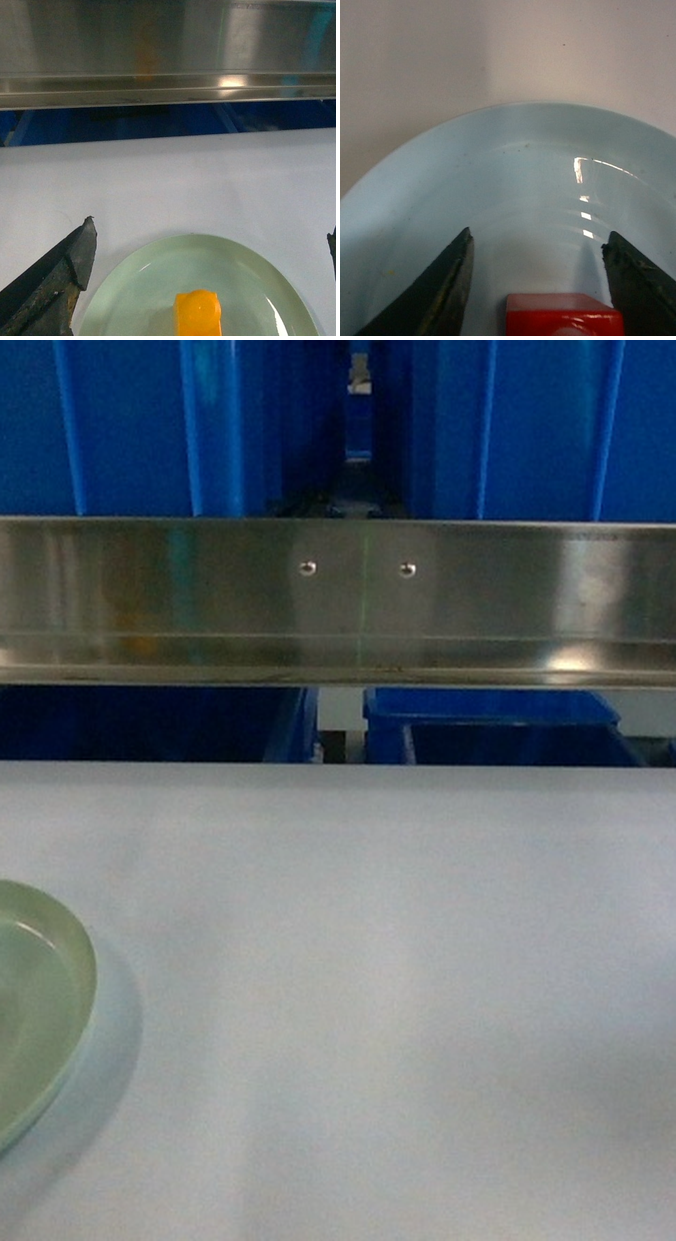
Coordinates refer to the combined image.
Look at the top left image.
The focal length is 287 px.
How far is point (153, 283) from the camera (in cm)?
24.6
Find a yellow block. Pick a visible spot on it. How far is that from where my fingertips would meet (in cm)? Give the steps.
Where the fingertips would meet: pixel (209, 236), depth ≈ 10.0 cm
Yellow block: pixel (196, 313), depth ≈ 18.9 cm
Ahead = object depth - fingertip depth = 18.9 - 10.0 = 8.9 cm
Right of the fingertips ≈ 0.0 cm
Down from the fingertips ≈ 7.2 cm
Straight-line distance = sqrt(ahead^2 + right^2 + down^2) = sqrt(8.9^2 + 0.0^2 + 7.2^2) = 11.4 cm
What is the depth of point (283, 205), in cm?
32.8
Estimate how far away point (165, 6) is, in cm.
22.9
